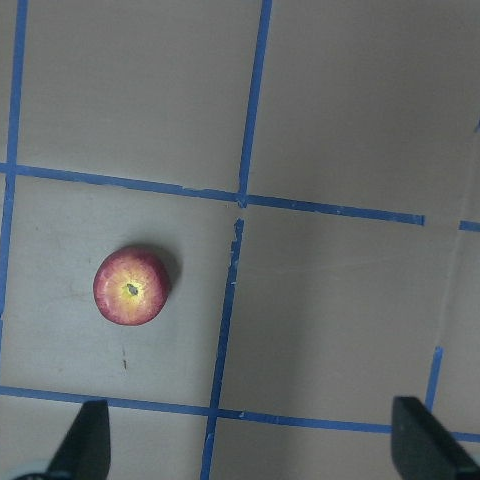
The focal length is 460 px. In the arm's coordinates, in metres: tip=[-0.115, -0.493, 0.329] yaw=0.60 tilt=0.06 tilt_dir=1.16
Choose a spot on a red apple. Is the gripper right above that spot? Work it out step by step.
Red apple: pixel (132, 284)
Spot straight below the gripper: (209, 270)
Offset right in the image ≈ -0.074 m
Offset up in the image ≈ -0.003 m
Image right, in the arm's axes = (cos(yaw), sin(yaw)) = (cos(0.60), sin(0.60)) = (0.825, 0.565)
Image up, in the arm's axes = (-sin(yaw), cos(yaw)) = (-0.565, 0.825)
Move = offset right × image right + offset up × image up = -0.074 × (0.825, 0.565) + (-0.003) × (-0.565, 0.825) = (-0.059, -0.044) m
New position = tip + move = (-0.115, -0.493) + (-0.059, -0.044) = (-0.174, -0.537) m
Distance to move = √((-0.059)² + (-0.044)²) = 0.074 m
Lined up (within 0.02 m)? 0.074 ≥ 0.02, so no
